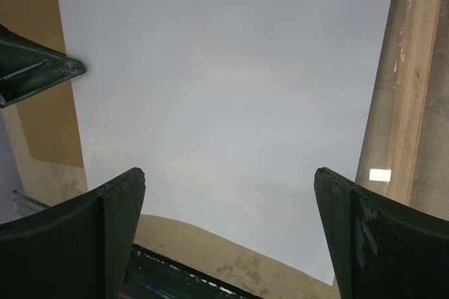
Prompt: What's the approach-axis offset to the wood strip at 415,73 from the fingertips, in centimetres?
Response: Roughly 7.7 cm.

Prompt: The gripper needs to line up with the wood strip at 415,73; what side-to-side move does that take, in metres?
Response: My estimate is 0.125 m right.

